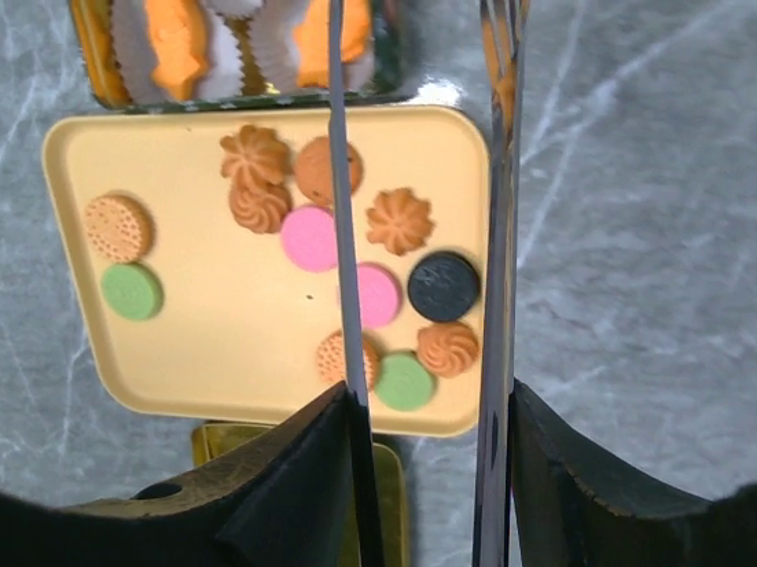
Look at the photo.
- Scanning this photo from bottom to top, which do you reach first, the green disc near (129,287) or the orange fish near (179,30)?
- The green disc.
- If the photo were rotated 360 degrees, which side would the orange fish end up on, right or left?
- Left.
- Passing an item from the spot of the orange fish to the spot of the pink disc near (309,227), which image direction does it move: left or right?
- Right.
- After rotating the image 180 degrees, would the orange fish be shown higher than the pink disc near (309,227)?
- No.
- Held up as a printed transparency and seen from its reverse side, which side of the pink disc near (309,227) would the green disc near (129,287) be on, left or right?
- Right.
